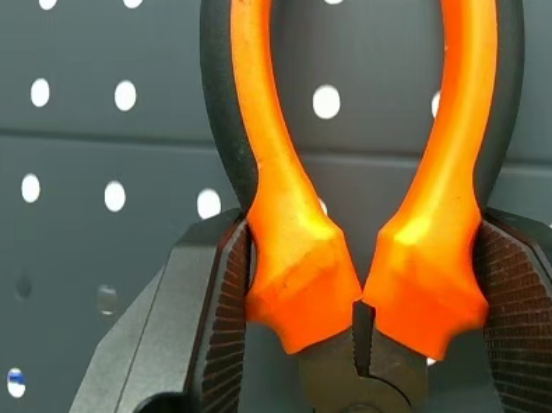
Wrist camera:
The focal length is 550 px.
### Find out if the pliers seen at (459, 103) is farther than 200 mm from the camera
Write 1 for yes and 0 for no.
0

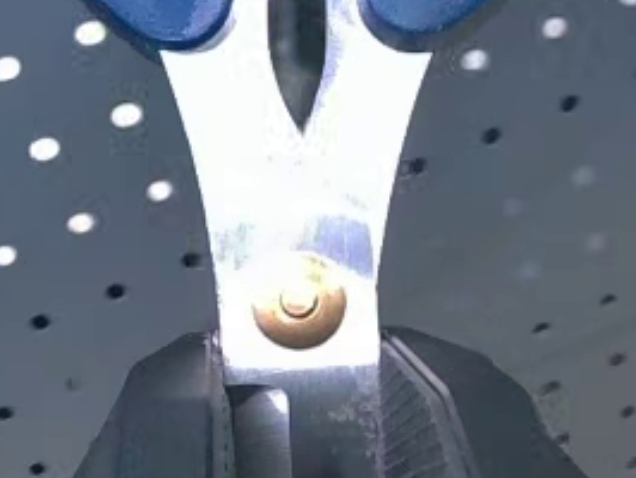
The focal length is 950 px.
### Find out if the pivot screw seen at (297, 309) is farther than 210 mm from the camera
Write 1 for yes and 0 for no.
0

